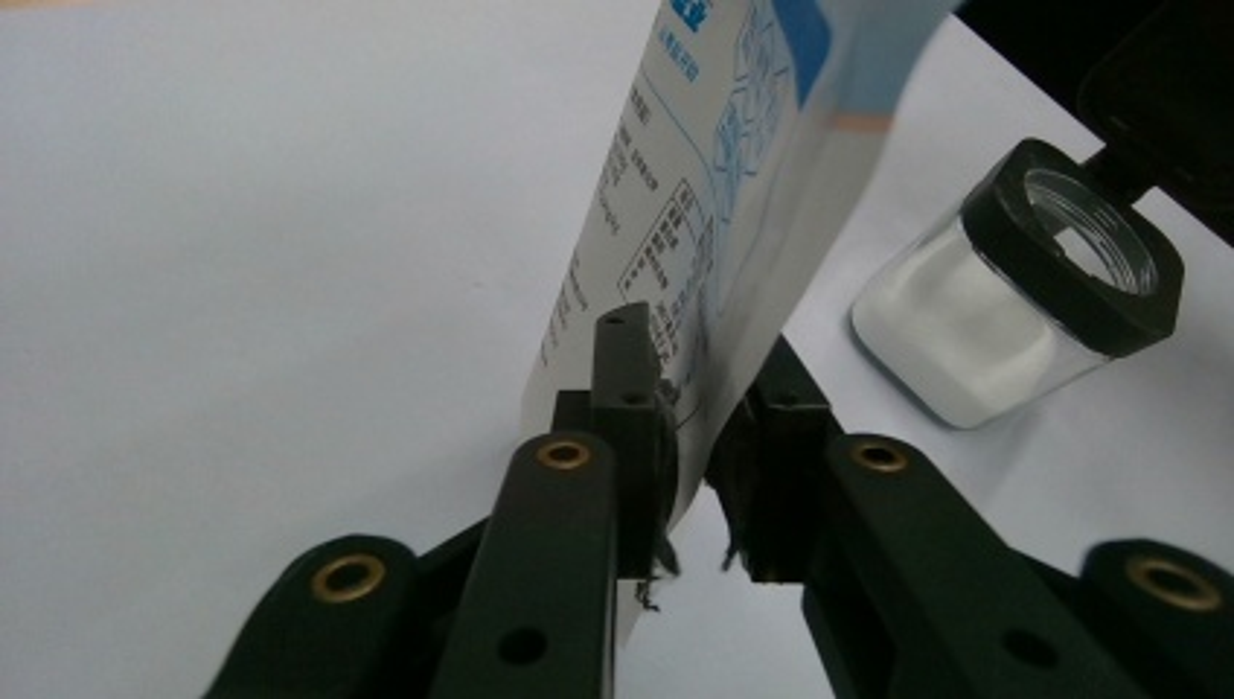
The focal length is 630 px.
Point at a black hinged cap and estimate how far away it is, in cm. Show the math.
Position in the image: (1022, 208)
Edges: (988, 176), (1171, 329)
Apparent size = √((1171 - 988)² + (329 - 176)²) = 239 px
Physical size ≈ 7.4 cm
Distance = focal length × physical size / apparent size = 630 × 7.4 / 239 = 19.5 cm
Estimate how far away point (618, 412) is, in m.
0.079
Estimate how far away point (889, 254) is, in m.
0.312
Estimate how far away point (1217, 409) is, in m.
0.346
